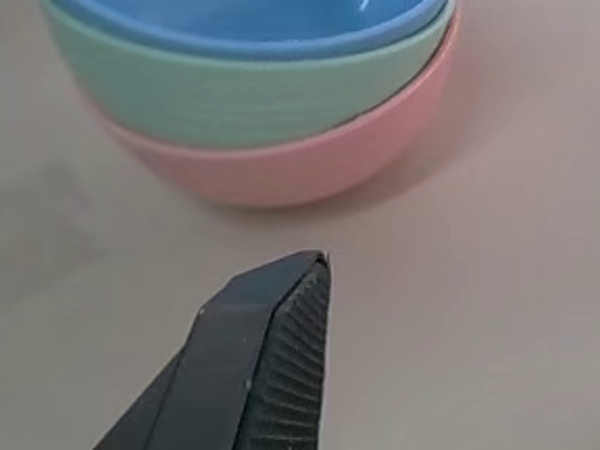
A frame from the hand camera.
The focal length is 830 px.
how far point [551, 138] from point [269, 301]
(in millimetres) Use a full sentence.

The Euclidean distance from point [551, 138] to point [269, 301] measures 245 mm.

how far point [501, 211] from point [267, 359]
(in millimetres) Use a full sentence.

The Euclidean distance from point [501, 211] to point [267, 359] measures 225 mm.

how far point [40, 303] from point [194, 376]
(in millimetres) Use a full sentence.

The Euclidean distance from point [40, 303] to point [194, 376] measures 237 mm.

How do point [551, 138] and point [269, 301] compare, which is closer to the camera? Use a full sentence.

Out of point [551, 138] and point [269, 301], closest to the camera is point [269, 301].

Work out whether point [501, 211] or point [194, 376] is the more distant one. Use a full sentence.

Checking point [501, 211] against point [194, 376], the farther from the camera turns out to be point [501, 211].

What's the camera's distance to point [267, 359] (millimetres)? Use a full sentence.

The camera's distance to point [267, 359] comes out to 74 mm.

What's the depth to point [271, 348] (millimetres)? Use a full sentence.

From the lens, point [271, 348] is about 75 mm away.

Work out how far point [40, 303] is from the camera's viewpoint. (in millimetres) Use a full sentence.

Along the camera's viewing axis, point [40, 303] is 296 mm out.

